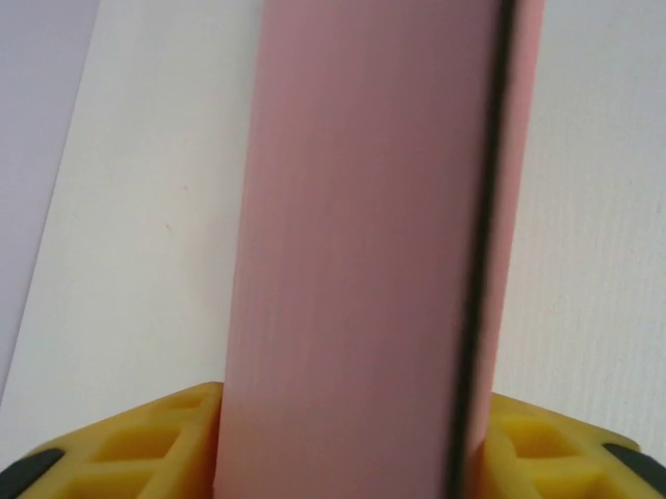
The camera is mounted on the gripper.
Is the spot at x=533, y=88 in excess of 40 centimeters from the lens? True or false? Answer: False.
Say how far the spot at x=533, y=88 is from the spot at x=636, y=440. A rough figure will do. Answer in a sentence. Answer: Between the spot at x=533, y=88 and the spot at x=636, y=440, the distance is 20 centimeters.
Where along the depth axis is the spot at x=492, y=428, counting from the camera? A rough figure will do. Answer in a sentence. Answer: The camera is separated from the spot at x=492, y=428 by 7 centimeters.
